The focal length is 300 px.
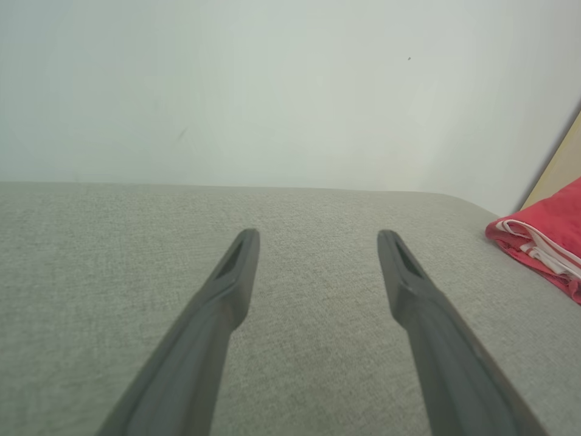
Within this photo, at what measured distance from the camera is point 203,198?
9.97 inches

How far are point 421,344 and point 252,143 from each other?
1.481ft

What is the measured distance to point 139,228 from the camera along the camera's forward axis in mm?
185

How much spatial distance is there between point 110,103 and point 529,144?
111.4cm

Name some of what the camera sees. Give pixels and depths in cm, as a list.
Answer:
- pale wall (221, 89): 42.4 cm

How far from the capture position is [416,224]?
1.024ft

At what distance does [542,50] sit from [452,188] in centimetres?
40.5

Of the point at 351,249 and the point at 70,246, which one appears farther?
the point at 351,249

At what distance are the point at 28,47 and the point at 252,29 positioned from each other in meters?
0.255

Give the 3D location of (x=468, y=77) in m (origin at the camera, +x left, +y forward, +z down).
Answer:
(-0.402, 0.638, -0.318)

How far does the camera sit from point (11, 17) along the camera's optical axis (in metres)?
0.294

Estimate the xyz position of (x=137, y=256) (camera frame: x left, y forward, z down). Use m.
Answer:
(0.082, 0.159, 0.021)

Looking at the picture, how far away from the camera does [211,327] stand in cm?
7.0

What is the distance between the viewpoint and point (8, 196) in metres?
0.186

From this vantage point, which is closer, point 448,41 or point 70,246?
point 70,246

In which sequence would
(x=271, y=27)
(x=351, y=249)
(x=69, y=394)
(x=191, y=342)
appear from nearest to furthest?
(x=191, y=342)
(x=69, y=394)
(x=351, y=249)
(x=271, y=27)

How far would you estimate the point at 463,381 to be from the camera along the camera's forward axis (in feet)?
0.184

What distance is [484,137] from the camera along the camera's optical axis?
76.7 centimetres
